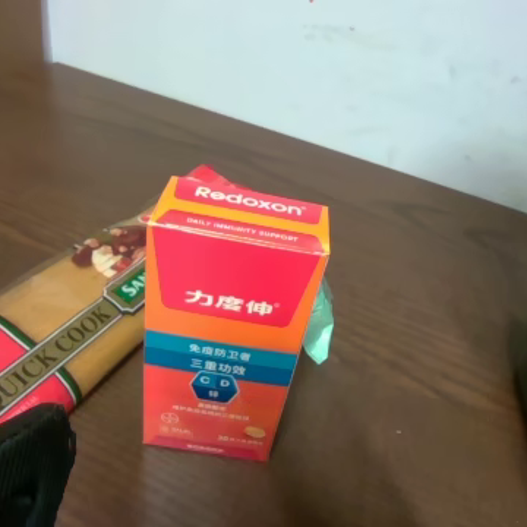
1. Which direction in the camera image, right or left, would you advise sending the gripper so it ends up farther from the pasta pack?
right
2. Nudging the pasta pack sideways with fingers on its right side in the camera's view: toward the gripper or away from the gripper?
away from the gripper
